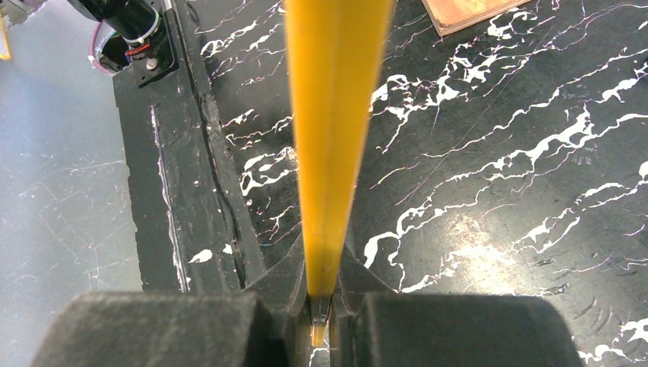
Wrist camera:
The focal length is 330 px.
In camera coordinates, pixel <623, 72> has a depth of 28.7 cm.
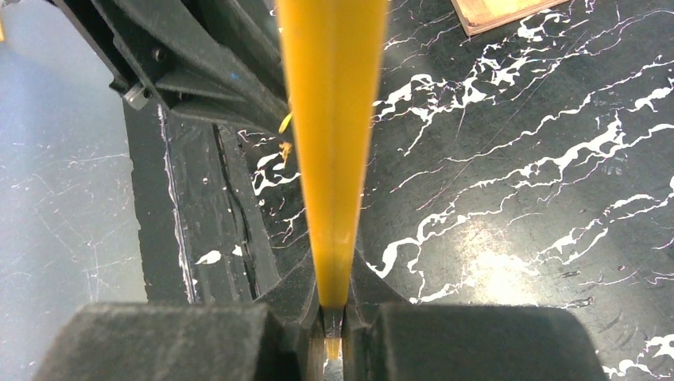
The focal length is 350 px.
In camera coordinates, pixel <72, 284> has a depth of 40.3 cm.
